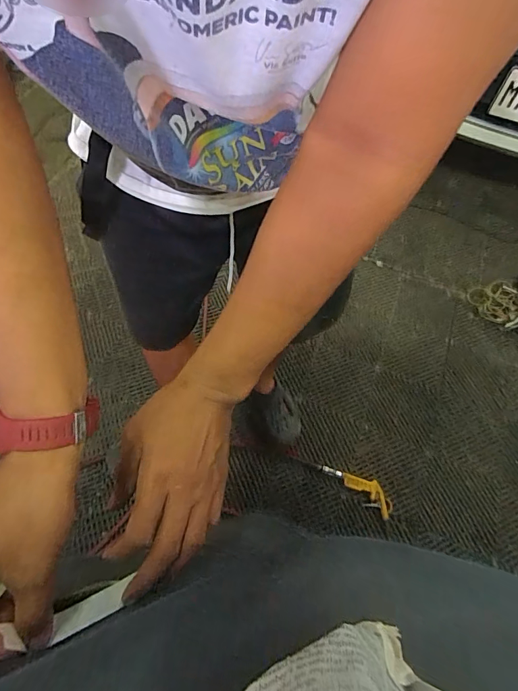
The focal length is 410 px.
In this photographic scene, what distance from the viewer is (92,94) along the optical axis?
23.7cm

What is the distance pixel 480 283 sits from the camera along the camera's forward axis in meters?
1.51

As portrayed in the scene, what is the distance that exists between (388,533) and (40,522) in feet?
3.31

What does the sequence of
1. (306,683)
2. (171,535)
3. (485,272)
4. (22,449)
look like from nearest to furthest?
(306,683)
(22,449)
(171,535)
(485,272)

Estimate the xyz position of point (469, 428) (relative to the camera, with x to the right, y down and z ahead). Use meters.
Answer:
(0.645, 0.249, 1.279)

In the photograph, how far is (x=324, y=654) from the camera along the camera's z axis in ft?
0.49

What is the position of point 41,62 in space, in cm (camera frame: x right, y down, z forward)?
(-12.3, -16.0, 21.5)

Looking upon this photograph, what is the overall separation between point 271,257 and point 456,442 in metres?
1.17

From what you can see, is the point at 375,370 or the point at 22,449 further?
the point at 375,370

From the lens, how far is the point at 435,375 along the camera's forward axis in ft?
4.42

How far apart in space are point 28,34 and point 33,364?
0.620 feet

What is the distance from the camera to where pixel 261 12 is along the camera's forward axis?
20.7 cm

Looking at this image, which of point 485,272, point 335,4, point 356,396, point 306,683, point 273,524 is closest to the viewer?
point 306,683

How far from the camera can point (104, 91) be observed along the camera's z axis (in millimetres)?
235

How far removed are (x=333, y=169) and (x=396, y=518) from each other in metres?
1.07

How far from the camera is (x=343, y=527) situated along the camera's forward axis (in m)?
1.07

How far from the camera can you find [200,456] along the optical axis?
34.9cm

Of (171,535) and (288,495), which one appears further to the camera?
(288,495)

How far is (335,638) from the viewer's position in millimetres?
157

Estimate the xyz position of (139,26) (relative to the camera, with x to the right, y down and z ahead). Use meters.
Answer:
(-0.072, -0.193, 0.229)

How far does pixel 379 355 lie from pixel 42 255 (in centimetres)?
121.0

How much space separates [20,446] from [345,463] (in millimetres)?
1022

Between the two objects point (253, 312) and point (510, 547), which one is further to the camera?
point (510, 547)
